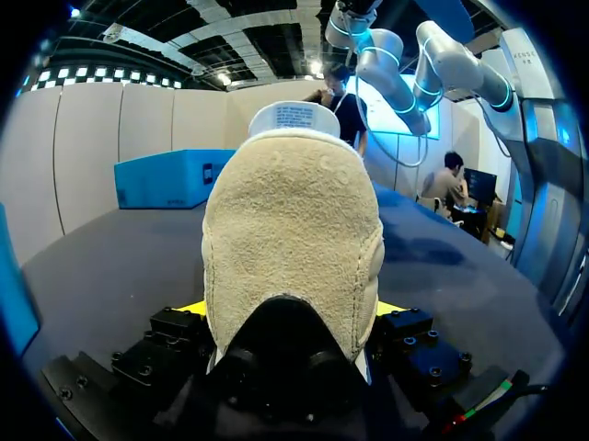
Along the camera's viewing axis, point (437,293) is 15cm out.
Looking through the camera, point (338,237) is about 7cm away.
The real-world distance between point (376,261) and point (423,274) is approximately 17cm.
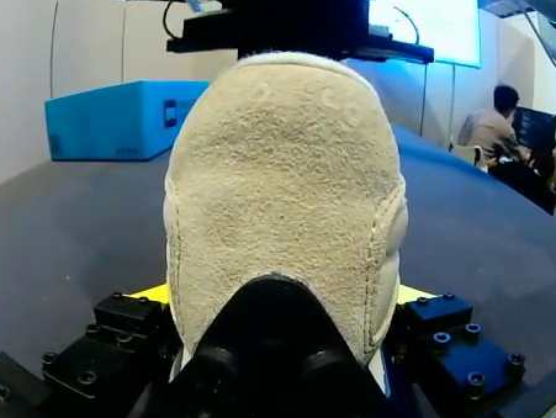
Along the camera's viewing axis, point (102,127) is 38cm out.
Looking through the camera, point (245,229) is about 7cm away.
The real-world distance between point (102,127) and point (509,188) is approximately 74cm.
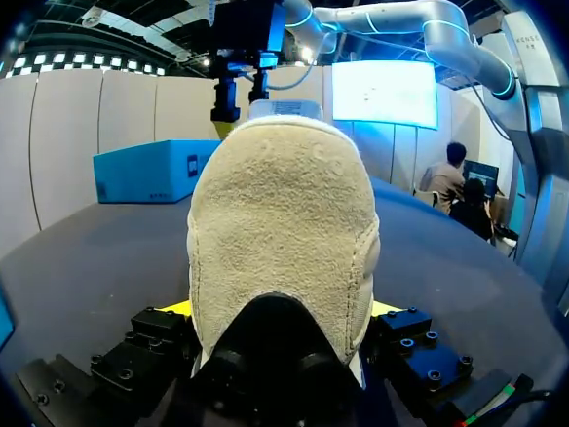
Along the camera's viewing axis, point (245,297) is 7cm out.
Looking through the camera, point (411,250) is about 24cm away.
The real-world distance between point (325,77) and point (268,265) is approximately 252cm.
